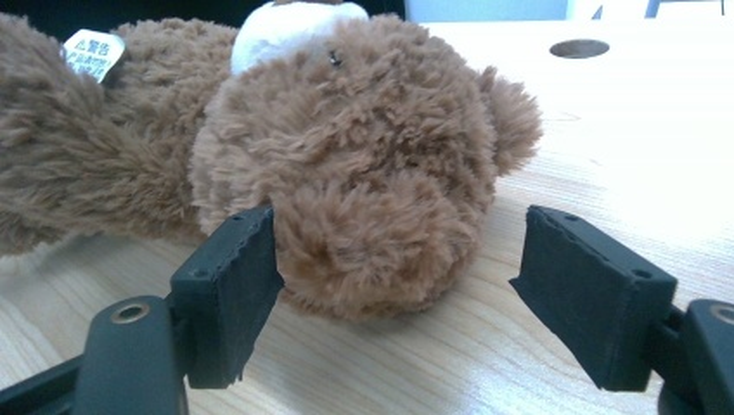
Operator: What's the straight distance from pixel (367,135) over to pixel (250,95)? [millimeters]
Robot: Approx. 42 millimeters.
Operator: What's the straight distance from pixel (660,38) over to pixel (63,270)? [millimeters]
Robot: Approx. 508 millimeters.
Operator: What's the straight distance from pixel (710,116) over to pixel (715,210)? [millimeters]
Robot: Approx. 95 millimeters.
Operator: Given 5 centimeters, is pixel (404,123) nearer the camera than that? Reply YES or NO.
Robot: NO.
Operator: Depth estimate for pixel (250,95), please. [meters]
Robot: Approx. 0.124 meters.
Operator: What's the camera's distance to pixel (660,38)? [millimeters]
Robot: Approx. 336 millimeters.
